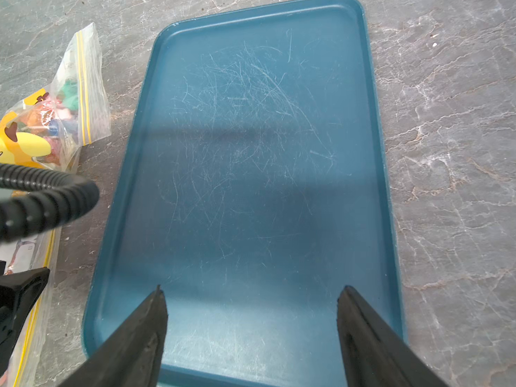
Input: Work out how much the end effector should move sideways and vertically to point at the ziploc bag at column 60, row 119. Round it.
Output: 0.21 meters to the left / 0.02 meters up
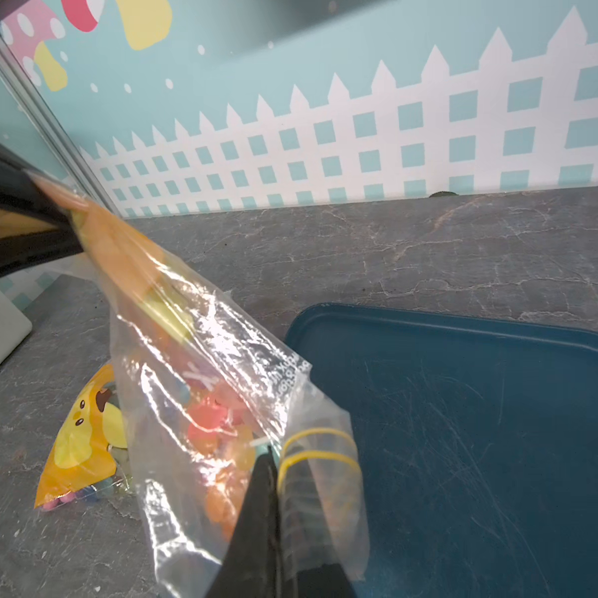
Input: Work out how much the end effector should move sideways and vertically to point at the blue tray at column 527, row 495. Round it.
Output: 0.15 meters to the right / 0.11 meters down
